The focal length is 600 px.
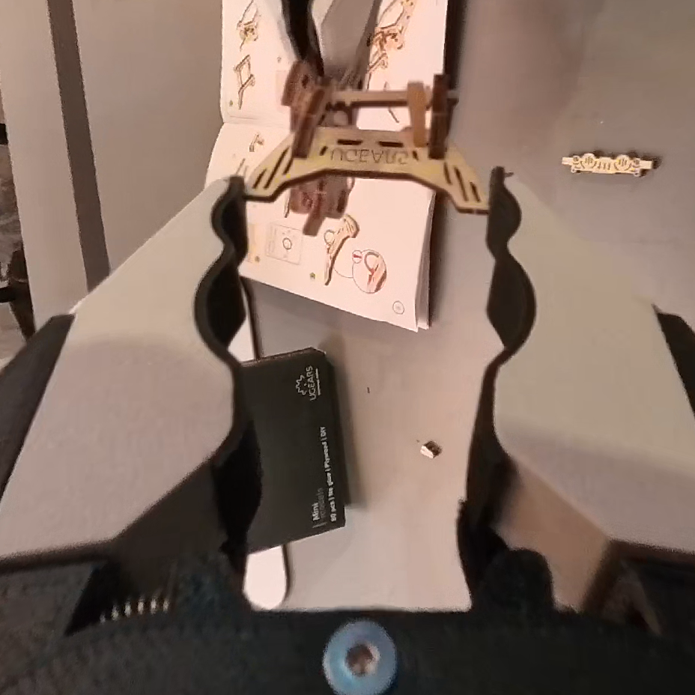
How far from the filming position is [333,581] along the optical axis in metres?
0.378

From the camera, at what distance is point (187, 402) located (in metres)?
0.080

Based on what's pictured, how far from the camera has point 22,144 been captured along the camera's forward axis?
575 mm

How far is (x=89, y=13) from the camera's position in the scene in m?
0.437

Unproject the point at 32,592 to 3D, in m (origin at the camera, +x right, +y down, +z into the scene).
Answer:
(-0.030, 0.022, 0.064)

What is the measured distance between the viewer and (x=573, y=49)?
205 mm

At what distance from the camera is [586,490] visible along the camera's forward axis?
2.74 inches

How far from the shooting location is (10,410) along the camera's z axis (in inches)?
3.14

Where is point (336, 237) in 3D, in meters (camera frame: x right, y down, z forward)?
(-0.005, -0.059, 0.296)

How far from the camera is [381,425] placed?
1.058 ft

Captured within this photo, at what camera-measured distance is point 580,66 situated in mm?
205
